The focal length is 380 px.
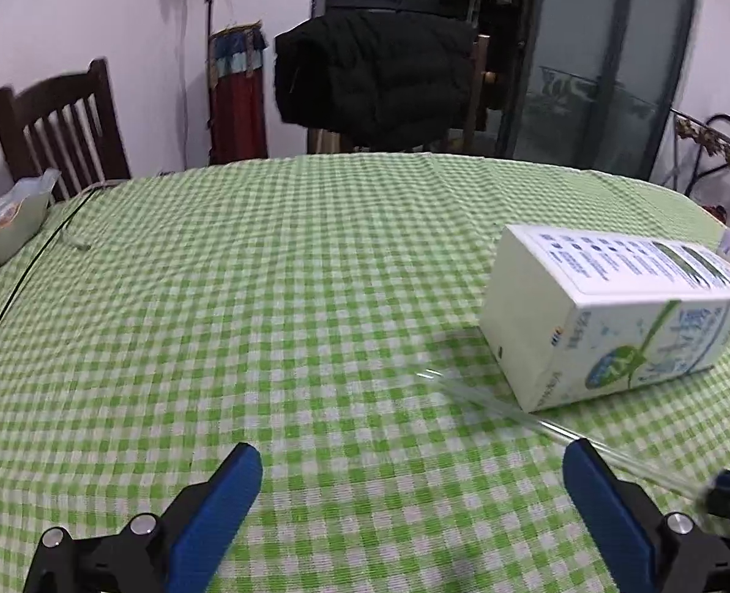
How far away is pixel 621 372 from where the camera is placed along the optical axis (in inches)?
6.47

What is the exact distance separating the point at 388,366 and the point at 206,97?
1.545m

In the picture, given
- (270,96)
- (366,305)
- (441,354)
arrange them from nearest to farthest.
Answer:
(441,354) < (366,305) < (270,96)

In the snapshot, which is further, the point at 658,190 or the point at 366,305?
the point at 658,190

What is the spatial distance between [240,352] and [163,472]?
0.083 m

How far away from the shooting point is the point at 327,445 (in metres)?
0.164

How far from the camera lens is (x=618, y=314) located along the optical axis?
137mm

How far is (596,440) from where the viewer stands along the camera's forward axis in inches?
6.38

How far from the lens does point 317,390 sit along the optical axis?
0.620 ft

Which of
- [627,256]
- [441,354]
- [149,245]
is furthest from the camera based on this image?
[149,245]

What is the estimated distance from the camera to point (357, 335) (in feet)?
0.726

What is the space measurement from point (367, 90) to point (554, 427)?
0.814 metres

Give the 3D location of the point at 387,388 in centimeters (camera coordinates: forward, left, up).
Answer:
(19.1, -1.1, -4.7)

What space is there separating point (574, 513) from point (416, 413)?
9.3 cm

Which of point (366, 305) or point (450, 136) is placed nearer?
point (366, 305)

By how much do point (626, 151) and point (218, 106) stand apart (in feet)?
7.813

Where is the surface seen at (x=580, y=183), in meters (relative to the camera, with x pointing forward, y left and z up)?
(0.486, -0.318, 0.181)

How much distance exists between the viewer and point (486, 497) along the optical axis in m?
0.142

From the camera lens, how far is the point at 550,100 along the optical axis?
5.640ft

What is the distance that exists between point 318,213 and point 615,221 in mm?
355

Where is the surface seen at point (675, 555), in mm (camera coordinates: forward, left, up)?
(41, -61, -50)

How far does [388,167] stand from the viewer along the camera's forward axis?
0.454 metres

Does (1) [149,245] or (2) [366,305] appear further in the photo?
(1) [149,245]
